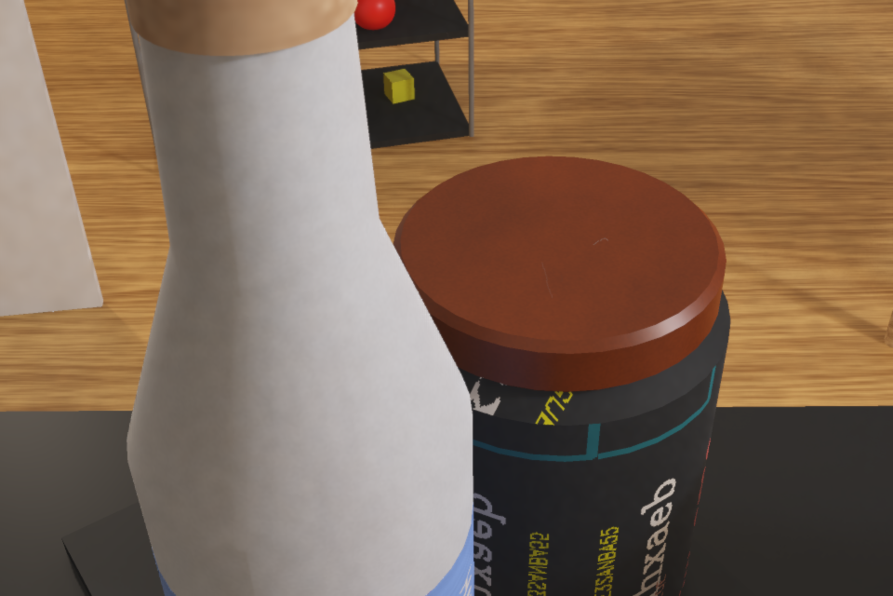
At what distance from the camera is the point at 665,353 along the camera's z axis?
0.247 meters

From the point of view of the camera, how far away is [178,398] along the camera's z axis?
17.0 centimetres

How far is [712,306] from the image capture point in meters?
0.254

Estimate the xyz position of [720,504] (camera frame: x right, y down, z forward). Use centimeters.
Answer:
(8.8, 6.6, 35.8)

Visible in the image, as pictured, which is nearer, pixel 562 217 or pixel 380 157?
pixel 562 217

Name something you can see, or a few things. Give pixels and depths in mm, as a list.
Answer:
- jar [577, 366]: 241 mm

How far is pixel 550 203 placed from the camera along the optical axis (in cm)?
28.0

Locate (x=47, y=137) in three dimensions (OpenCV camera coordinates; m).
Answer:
(-0.500, -0.201, 1.399)

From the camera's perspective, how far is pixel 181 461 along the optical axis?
17.2 cm

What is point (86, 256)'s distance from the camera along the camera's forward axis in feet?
4.968

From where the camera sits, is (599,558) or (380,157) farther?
(380,157)

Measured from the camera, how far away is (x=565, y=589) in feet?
0.928

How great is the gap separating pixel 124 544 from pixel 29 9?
2294 millimetres

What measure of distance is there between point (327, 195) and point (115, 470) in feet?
0.822

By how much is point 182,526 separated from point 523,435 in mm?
95

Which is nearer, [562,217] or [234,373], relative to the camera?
[234,373]

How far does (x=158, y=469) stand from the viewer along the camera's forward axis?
0.579 feet
